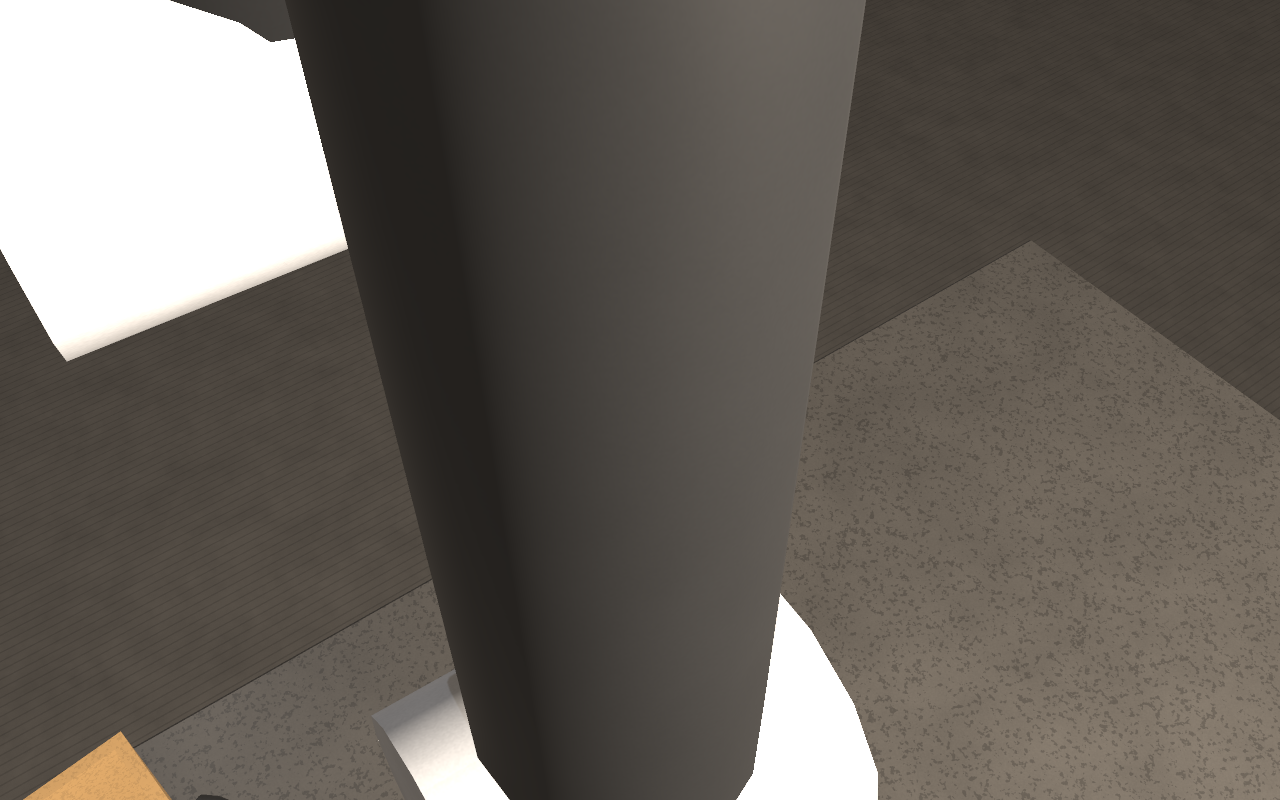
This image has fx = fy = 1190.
Question: depth of the point at <832, 694>
Use centimeters.
Answer: 26.7 cm

Question: depth of the point at <899, 234>
Use centimeters.
Answer: 196.4 cm

Question: depth of the point at <1038, 446>
Use centimeters.
Answer: 59.2 cm

